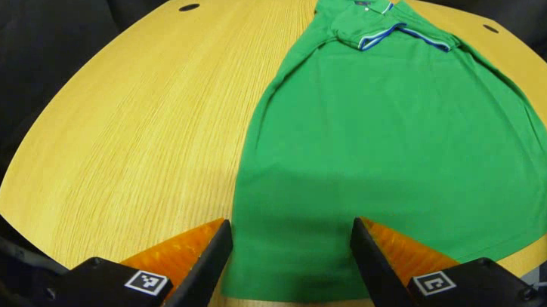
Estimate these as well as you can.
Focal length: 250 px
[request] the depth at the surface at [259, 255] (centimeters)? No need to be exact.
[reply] 14 centimeters
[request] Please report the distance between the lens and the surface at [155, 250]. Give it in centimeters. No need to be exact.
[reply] 11 centimeters
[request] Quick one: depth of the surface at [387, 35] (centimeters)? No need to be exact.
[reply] 29 centimeters
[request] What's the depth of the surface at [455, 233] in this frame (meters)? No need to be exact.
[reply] 0.13 meters
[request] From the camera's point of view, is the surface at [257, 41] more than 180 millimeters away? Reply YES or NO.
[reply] YES
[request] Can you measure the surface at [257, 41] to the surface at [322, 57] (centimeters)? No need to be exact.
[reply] 11 centimeters
